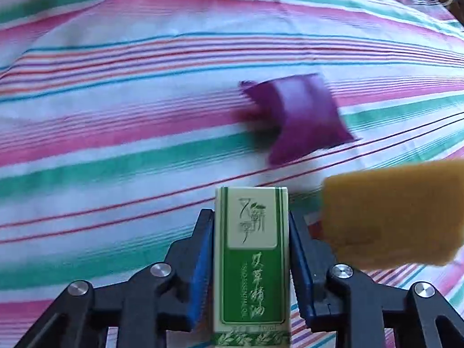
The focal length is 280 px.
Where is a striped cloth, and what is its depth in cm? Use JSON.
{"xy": [70, 108], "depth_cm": 13.0}
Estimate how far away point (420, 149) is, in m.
0.22
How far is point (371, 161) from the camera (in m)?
0.19
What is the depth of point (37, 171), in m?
0.11
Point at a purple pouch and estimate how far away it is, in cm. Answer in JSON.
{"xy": [296, 117], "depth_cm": 14.3}
